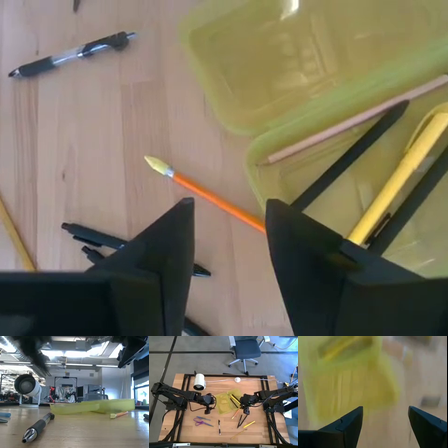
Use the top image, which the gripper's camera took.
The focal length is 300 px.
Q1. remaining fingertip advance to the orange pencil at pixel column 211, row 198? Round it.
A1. 13 centimeters

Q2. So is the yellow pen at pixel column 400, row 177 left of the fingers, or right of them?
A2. right

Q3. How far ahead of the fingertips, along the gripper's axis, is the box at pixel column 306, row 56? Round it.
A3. 19 centimeters

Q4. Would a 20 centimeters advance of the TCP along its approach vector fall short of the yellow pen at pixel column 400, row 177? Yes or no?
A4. no

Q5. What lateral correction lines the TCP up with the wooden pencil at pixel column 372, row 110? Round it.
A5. right: 13 centimeters

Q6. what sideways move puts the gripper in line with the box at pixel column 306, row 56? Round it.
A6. right: 8 centimeters

